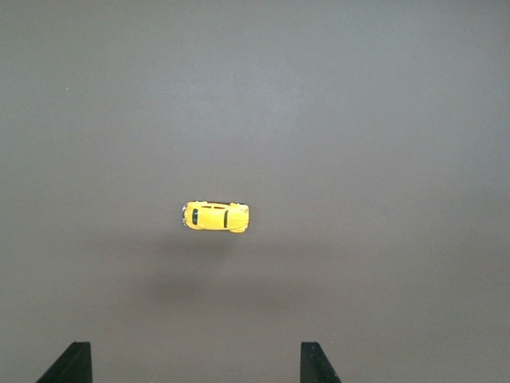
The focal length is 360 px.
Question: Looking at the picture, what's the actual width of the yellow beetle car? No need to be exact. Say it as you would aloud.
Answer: Four centimetres.

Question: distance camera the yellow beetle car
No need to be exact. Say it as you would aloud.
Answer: Fifty-seven centimetres.

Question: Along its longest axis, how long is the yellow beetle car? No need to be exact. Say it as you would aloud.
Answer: Eleven centimetres.

